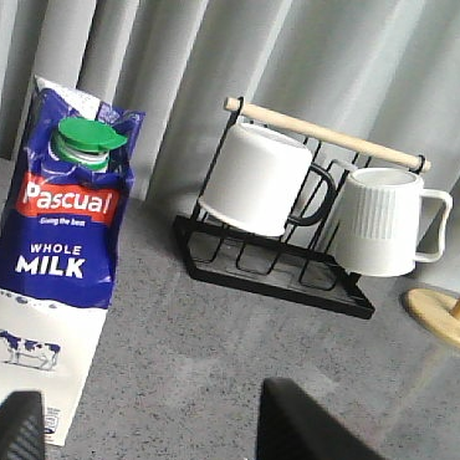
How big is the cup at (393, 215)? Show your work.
Physical size ≈ 11.3 cm
Edge pixels: (385, 276), (400, 170)
Apparent size = √((400 − 385)² + (276 − 170)²) = 107 px
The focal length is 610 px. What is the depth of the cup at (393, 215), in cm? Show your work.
Depth = focal length × physical size / apparent size = 610 × 11.3 / 107 = 64.4 cm
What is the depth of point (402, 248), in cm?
64.3
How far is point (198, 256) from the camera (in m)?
0.69
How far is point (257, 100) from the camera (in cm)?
77.9
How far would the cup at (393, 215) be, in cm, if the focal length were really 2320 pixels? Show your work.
Depth = focal length × physical size / apparent size = 2320 × 11.3 / 107 = 245.0 cm
